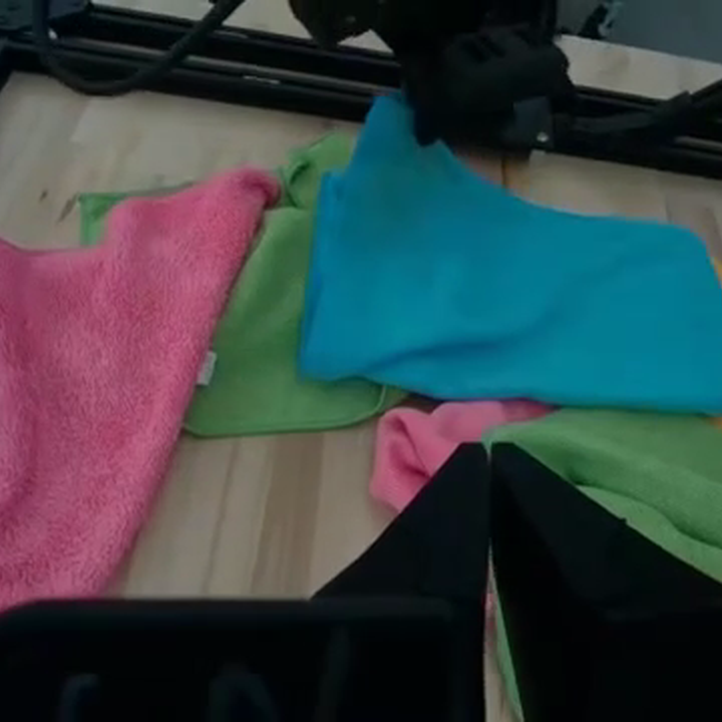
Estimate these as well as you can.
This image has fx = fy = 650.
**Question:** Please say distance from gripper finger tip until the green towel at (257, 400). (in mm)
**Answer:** About 288mm straight-line.

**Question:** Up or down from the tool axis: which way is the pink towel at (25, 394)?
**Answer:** It's down in the gripper's frame.

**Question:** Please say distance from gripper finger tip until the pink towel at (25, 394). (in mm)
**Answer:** About 320mm straight-line.

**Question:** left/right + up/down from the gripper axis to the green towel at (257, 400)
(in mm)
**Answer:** Go 115mm to the left and 90mm down.

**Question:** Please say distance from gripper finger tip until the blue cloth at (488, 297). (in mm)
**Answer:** About 337mm straight-line.

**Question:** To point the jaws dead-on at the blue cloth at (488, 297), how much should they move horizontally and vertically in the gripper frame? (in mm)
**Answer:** It's 23mm to the right and 51mm down.

